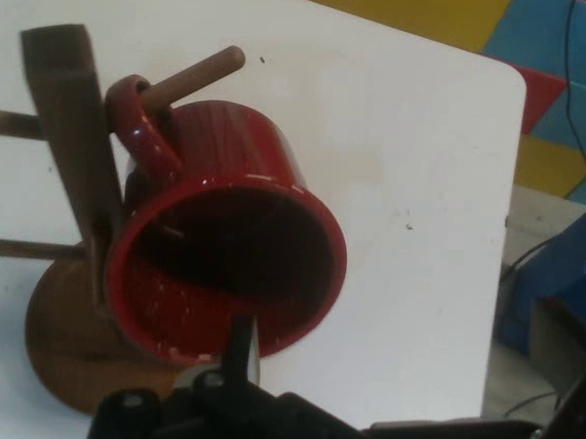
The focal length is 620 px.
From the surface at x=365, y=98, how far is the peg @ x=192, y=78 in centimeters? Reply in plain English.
The distance is about 41.0 cm.
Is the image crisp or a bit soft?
a bit soft and grainy
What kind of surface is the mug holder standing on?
a white tabletop
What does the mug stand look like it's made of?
brown wood
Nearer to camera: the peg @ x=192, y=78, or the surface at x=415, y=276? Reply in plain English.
The peg @ x=192, y=78, it seems.
